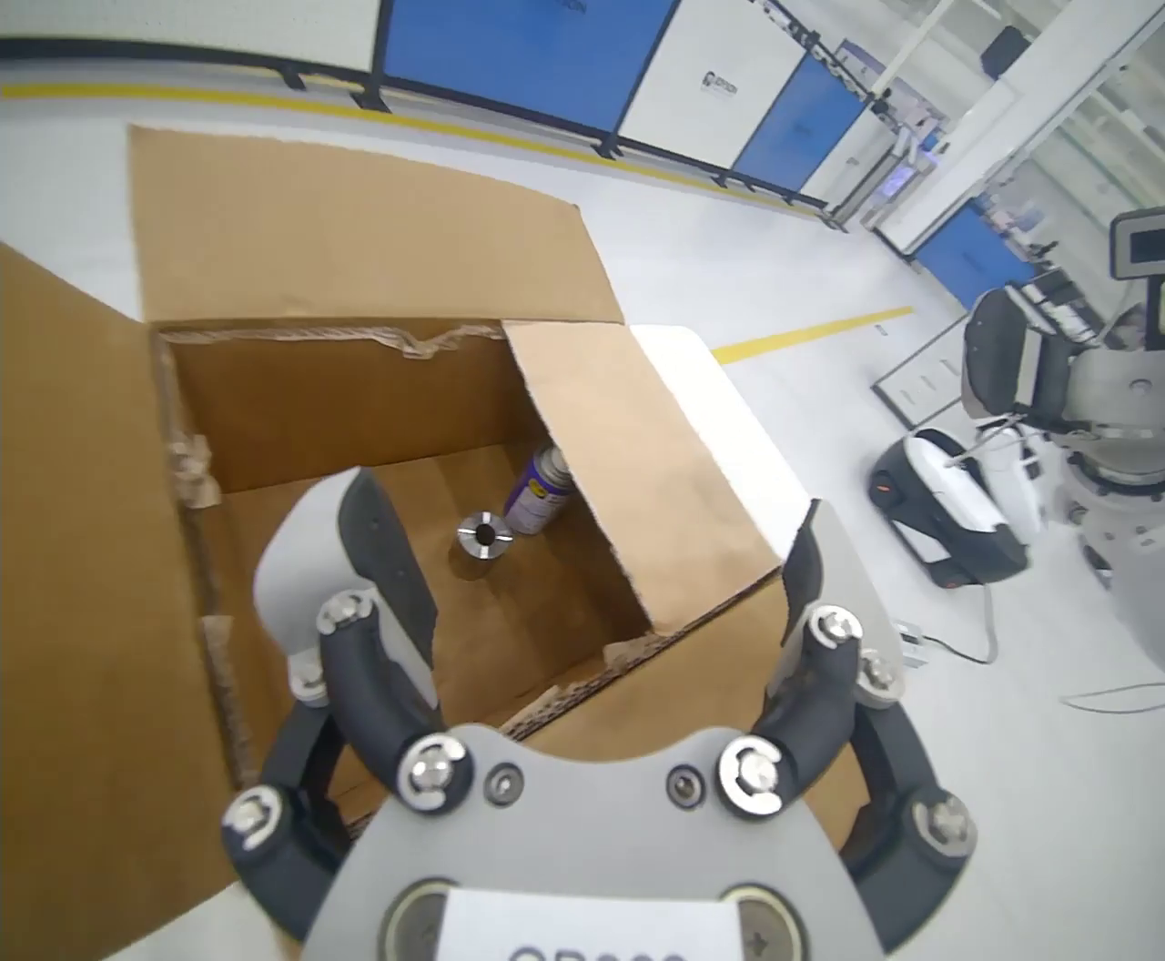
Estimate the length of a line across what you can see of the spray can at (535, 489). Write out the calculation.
Real size ~ 4.2 cm
Edges: (519, 478), (562, 507)
Size in the image = sqrt((562 - 519)**2 + (507 - 478)**2) = 52 px
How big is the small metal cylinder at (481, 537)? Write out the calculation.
Real size ~ 5.8 cm
Edges: (453, 571), (500, 516)
Size in the image = sqrt((500 - 453)**2 + (571 - 516)**2) = 72 px
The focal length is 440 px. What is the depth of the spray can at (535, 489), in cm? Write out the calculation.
Distance = focal length * real size / size in the image = 440 * 4.2 / 52 = 35.5 cm
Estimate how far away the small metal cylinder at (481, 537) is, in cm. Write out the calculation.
Distance = focal length * real size / size in the image = 440 * 5.8 / 72 = 35.4 cm
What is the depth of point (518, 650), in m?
0.344
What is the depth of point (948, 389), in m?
2.293
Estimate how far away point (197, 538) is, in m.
0.172
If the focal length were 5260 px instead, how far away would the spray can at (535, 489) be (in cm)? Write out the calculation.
Distance = focal length * real size / size in the image = 5260 * 4.2 / 52 = 424.8 cm
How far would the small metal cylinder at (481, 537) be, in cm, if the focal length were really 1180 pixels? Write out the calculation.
Distance = focal length * real size / size in the image = 1180 * 5.8 / 72 = 95.1 cm
